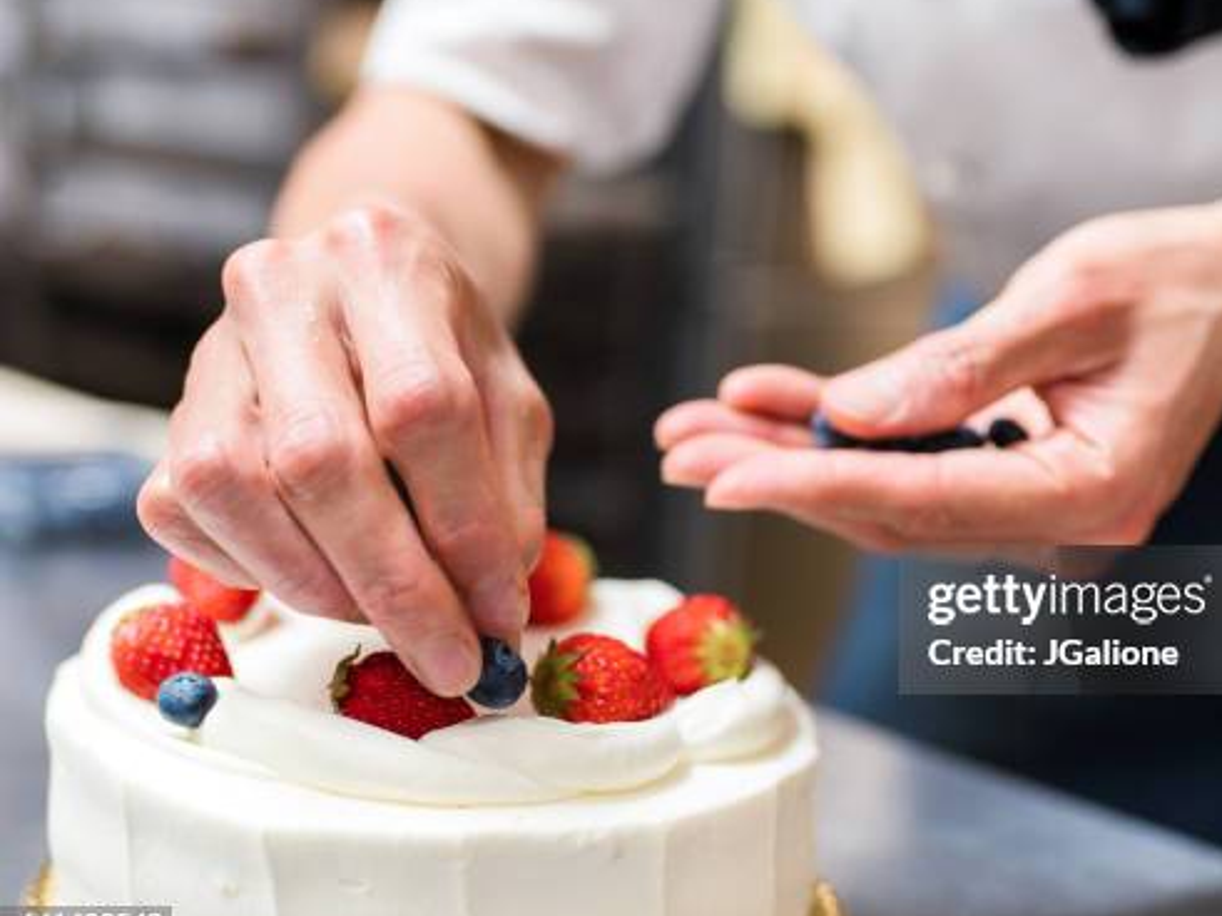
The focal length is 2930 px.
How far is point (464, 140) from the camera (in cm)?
79.2
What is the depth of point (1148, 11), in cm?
68.3
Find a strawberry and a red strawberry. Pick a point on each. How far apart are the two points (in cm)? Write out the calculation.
Strawberry: pixel (391, 698), depth ≈ 57.9 cm
Red strawberry: pixel (598, 683), depth ≈ 59.5 cm
Difference in the image plane ≈ 4.0 cm
Depth difference = 59.5 - 57.9 = 1.6 cm
Total distance = √(difference in the image plane² + depth difference²) = √(4.0² + 1.6²) = 4.3 cm
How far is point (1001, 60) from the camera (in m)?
0.82
